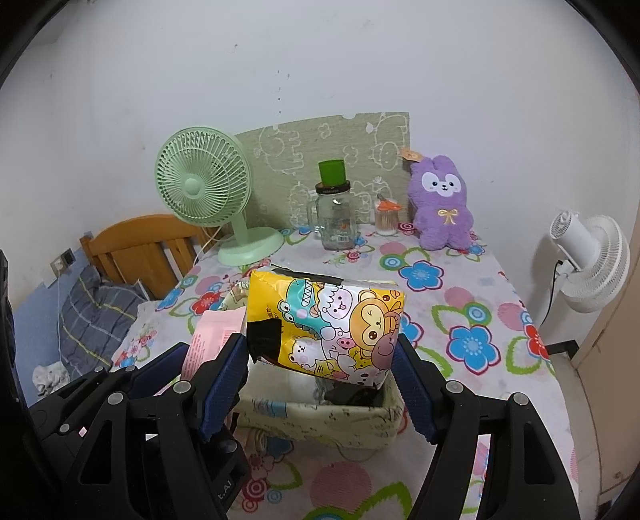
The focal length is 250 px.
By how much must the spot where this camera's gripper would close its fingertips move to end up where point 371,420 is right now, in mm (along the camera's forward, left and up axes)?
(17, -36, -65)

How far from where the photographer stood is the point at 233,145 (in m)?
0.379

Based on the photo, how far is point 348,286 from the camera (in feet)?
0.353

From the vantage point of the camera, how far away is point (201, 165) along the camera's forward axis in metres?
0.380

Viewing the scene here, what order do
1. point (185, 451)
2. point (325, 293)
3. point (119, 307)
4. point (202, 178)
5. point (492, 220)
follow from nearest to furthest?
point (185, 451) < point (325, 293) < point (202, 178) < point (492, 220) < point (119, 307)

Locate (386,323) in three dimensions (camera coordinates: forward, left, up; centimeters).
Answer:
(10.3, -3.0, -2.1)

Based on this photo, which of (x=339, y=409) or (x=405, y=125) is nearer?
(x=339, y=409)

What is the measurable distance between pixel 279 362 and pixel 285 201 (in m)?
0.588

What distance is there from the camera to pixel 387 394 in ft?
0.576

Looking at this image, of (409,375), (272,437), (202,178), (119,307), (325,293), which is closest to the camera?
(409,375)

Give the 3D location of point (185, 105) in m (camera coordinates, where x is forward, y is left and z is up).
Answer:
(0.504, 0.378, 0.482)

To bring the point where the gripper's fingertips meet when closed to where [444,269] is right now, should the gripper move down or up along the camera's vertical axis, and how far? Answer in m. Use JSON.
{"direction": "up", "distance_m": 0.047}

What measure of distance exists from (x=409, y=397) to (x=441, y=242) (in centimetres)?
45.3

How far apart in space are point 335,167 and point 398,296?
40.8 centimetres

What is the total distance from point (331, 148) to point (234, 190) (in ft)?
0.875

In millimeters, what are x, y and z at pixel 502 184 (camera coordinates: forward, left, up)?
(489, -491, 240)

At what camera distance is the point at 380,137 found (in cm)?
50.6

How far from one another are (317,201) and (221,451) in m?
0.484

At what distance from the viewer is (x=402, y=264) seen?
0.455m

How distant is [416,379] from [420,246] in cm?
46.4

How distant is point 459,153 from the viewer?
1.580 feet

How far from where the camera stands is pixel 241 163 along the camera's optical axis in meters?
0.404

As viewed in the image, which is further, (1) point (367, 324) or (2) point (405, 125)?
(2) point (405, 125)

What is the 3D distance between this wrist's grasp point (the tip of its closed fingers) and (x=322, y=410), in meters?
0.064

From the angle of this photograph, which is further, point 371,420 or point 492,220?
point 492,220

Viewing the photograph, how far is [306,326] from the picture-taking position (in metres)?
0.108

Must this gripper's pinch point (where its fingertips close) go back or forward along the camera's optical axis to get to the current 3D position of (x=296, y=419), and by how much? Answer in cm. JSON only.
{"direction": "forward", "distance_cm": 3.7}
